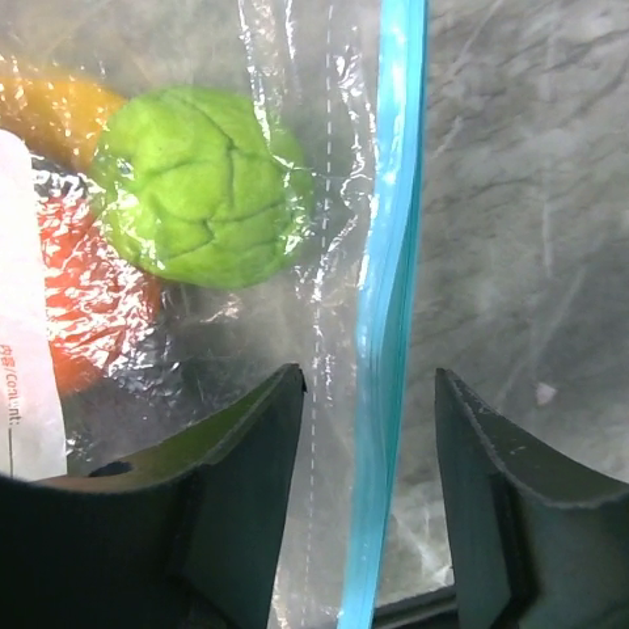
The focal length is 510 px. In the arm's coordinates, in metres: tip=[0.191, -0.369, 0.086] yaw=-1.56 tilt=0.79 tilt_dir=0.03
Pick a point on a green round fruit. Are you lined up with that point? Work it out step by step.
Green round fruit: at (205, 184)
Going straight down, the gripper lands at: (379, 343)
Offset right in the image ~ -0.047 m
Offset up in the image ~ 0.056 m
Image right, in the arm's axes = (cos(yaw), sin(yaw)) = (cos(-1.56), sin(-1.56)) = (0.011, -1.000)
Image up, in the arm's axes = (-sin(yaw), cos(yaw)) = (1.000, 0.011)
Move = offset right * image right + offset up * image up = -0.047 * (0.011, -1.000) + 0.056 * (1.000, 0.011) = (0.055, 0.048) m
Goal = tip + move = (0.191, -0.369) + (0.055, 0.048) = (0.246, -0.321) m
Distance to move = sqrt(0.055**2 + 0.048**2) = 0.073 m
Lined up (within 0.02 m)? 0.073 >= 0.02, so no
